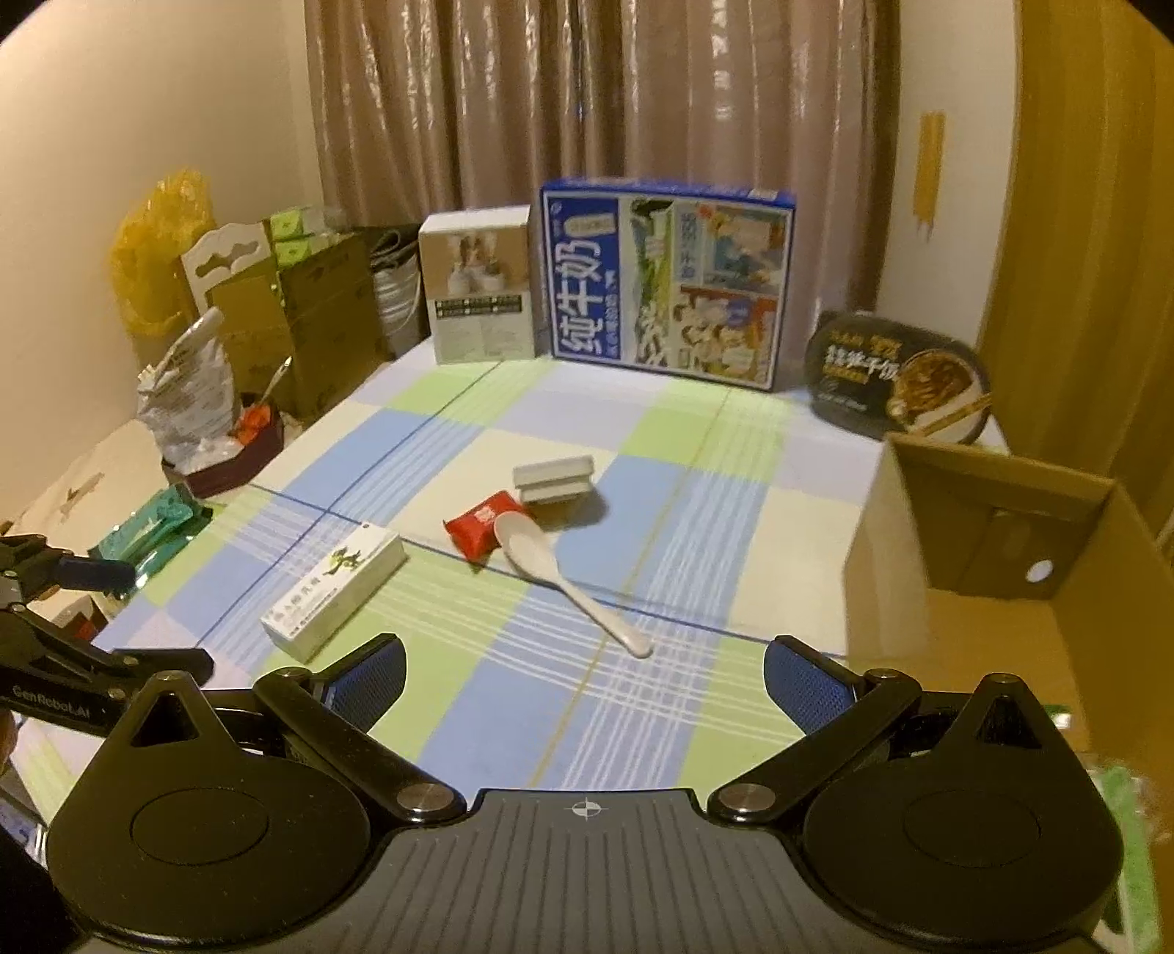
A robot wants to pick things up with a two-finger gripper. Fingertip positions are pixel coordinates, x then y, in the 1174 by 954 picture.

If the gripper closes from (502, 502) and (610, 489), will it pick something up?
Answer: Yes

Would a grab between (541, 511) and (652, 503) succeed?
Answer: No

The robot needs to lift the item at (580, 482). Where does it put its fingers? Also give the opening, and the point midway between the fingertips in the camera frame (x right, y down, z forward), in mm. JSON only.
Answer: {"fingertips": [[501, 495], [611, 499]], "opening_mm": 89, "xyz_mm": [-24, -8, 438]}

